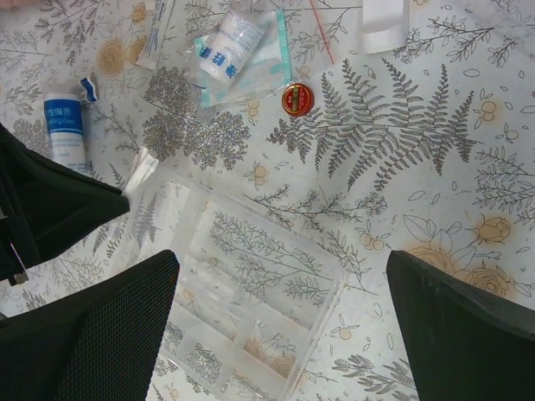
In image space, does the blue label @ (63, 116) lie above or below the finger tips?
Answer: Above.
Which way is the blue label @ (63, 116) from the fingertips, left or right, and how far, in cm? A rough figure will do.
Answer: Left: 22 cm.
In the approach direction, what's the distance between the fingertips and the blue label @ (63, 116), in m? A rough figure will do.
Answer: 0.23 m.
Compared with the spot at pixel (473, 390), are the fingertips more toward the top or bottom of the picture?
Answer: Top.
